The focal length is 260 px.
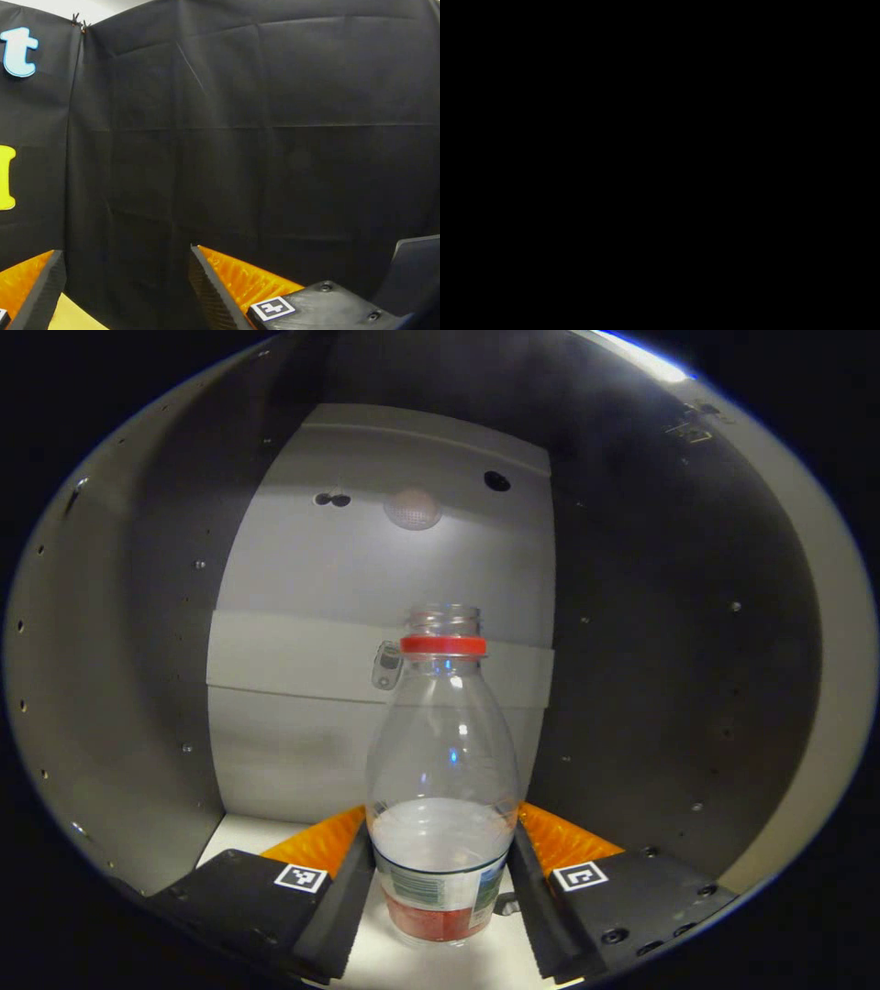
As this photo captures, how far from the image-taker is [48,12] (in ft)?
2.54

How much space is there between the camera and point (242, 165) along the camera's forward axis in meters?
0.74

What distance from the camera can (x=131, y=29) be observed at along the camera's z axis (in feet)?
2.77

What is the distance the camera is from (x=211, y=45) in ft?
2.45

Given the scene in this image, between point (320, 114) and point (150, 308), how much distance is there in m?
1.00

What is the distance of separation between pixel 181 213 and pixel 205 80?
49.1 centimetres

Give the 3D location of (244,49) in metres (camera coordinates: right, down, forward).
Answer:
(0.103, -0.395, 0.716)

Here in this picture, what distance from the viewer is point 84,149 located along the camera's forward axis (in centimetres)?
94.9

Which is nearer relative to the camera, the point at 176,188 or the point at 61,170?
the point at 176,188

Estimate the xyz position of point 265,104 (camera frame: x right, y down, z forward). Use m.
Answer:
(0.144, -0.191, 0.713)

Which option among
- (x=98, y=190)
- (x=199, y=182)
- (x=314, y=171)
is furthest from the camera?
(x=98, y=190)

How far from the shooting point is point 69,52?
2.991ft

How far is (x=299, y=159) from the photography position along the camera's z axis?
0.69m

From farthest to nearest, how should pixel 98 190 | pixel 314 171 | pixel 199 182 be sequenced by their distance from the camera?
1. pixel 98 190
2. pixel 199 182
3. pixel 314 171

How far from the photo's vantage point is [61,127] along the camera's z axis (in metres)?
0.93

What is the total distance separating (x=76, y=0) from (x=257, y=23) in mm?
1043

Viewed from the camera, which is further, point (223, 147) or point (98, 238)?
point (98, 238)

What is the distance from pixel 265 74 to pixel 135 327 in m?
1.26

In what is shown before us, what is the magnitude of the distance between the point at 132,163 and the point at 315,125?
0.64 metres

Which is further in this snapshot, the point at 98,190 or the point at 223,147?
the point at 98,190

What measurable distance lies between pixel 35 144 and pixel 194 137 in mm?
665

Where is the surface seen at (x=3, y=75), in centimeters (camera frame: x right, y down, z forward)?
(-80.2, -39.4, 63.4)

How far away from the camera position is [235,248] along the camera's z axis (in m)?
0.76
